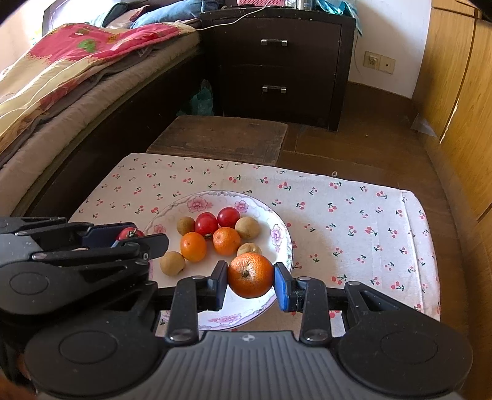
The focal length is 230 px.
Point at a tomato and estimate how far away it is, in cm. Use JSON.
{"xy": [228, 217], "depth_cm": 28.9}
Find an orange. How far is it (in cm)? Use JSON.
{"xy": [250, 272], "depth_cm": 13.7}
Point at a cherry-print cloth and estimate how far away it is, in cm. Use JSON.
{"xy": [368, 234], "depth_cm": 29.1}
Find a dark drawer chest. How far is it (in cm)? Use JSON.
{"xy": [280, 64], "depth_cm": 71.8}
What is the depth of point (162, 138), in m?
0.470
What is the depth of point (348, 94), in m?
1.039
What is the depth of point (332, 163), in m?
0.777
